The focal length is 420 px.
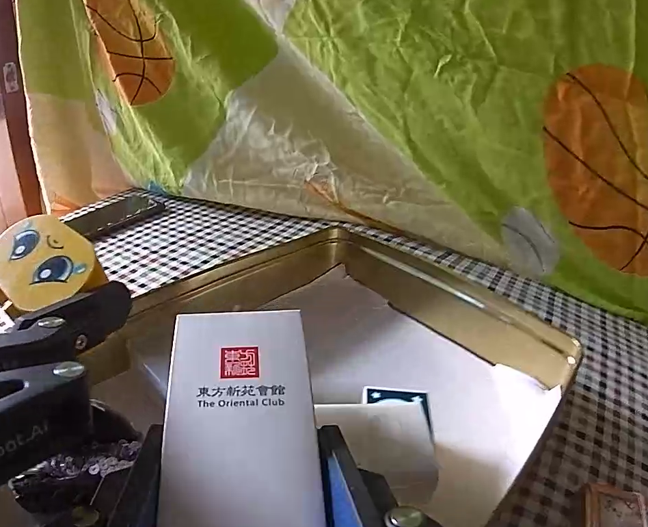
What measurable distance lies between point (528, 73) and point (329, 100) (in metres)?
0.185

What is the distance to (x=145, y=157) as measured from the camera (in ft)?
1.571

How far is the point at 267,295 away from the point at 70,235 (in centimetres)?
16.0

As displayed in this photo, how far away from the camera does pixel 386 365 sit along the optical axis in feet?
0.810

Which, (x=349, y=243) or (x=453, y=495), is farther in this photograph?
(x=349, y=243)

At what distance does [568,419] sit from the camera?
0.218 metres

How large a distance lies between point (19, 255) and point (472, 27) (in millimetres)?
330

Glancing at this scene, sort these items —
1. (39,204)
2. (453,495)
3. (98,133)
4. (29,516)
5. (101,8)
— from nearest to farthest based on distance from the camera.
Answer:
(29,516) < (453,495) < (101,8) < (98,133) < (39,204)

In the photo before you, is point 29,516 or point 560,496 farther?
point 560,496

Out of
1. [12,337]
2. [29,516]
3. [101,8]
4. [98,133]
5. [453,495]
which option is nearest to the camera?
[12,337]

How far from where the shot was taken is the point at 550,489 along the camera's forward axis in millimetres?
174

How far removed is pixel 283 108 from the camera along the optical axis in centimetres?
40.1

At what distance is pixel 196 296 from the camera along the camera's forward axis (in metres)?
0.240

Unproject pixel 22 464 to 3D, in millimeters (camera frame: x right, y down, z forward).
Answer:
(-63, 42, 65)

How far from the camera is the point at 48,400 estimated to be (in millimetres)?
72

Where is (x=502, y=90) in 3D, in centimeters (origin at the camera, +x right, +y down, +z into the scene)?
(14.3, -13.7, 29.0)

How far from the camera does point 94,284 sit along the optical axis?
0.132 metres

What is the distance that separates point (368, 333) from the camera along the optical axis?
273 millimetres

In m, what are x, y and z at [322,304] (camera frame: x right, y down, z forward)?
(-0.001, 0.029, 0.295)

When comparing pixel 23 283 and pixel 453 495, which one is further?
pixel 453 495

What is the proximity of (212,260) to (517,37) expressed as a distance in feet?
1.049

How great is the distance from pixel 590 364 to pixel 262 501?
282mm

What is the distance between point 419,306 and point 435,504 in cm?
14.5
